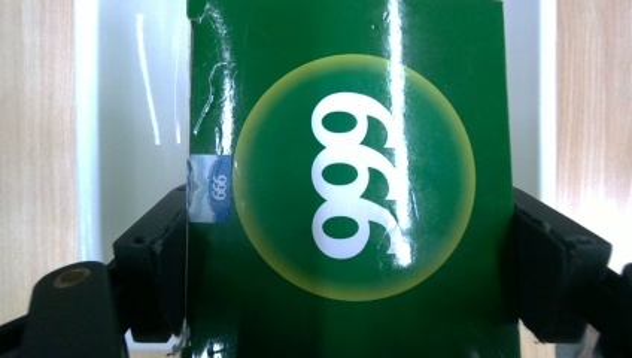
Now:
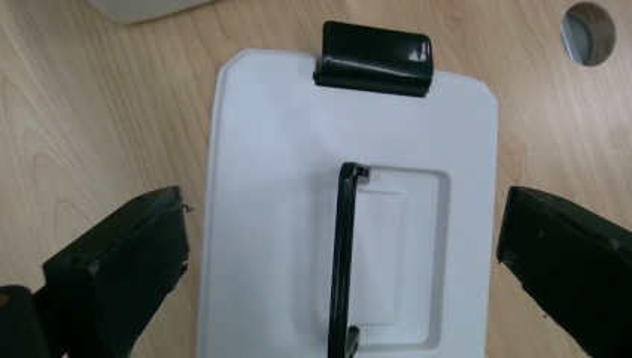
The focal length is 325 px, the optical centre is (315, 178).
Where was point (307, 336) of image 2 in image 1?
out of view
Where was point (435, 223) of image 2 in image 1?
out of view
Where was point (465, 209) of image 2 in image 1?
out of view
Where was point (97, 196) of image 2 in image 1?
out of view
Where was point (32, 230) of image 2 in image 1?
out of view
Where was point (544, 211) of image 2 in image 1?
on the gripper
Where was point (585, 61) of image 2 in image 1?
out of view
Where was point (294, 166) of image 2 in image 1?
out of view
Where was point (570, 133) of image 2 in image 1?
out of view
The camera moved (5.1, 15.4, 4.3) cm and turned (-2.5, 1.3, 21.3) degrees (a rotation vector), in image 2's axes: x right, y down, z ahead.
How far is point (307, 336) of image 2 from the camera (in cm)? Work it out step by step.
Same point in image 1: out of view, so can't triangulate
Depth by eye ≈ 18.6 cm
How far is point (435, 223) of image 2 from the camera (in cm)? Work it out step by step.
Same point in image 1: out of view, so can't triangulate
Depth by eye ≈ 20.4 cm
